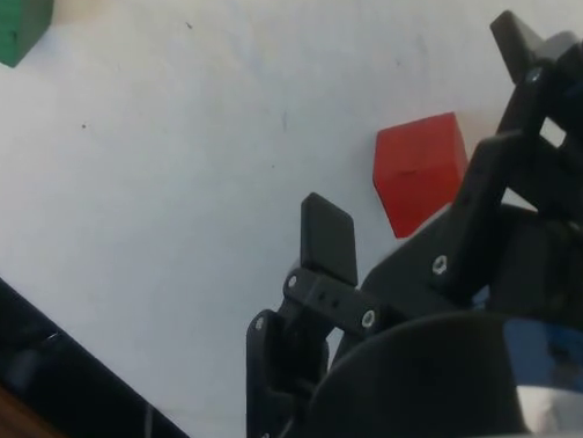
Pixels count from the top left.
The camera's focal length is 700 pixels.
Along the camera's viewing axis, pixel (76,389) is 32.4 inches out.
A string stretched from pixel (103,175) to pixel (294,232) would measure 5.6 inches.
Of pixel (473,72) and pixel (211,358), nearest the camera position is pixel (473,72).
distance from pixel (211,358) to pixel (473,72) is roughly 13.9 inches
